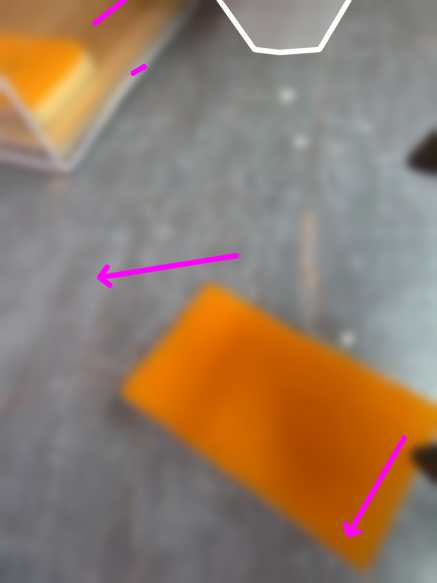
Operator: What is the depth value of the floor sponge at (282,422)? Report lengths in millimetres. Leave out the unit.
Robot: 138
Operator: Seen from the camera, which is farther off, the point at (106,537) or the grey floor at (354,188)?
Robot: grey floor at (354,188)
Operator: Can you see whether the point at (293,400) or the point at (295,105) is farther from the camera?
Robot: point at (295,105)
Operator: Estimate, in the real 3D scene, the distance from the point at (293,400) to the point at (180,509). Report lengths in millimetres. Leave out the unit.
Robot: 69
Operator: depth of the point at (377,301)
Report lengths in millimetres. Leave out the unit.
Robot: 177
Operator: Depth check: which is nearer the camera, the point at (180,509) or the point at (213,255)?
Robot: point at (180,509)
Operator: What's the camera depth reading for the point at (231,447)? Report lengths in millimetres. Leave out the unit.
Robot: 137
